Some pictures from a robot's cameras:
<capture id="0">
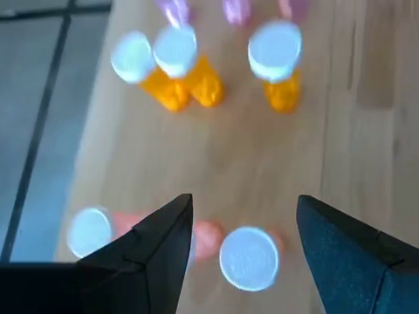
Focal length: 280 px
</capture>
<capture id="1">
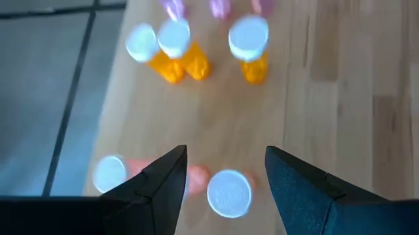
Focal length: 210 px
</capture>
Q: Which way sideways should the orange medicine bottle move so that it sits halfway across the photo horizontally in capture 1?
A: right
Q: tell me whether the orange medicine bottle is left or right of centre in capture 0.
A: left
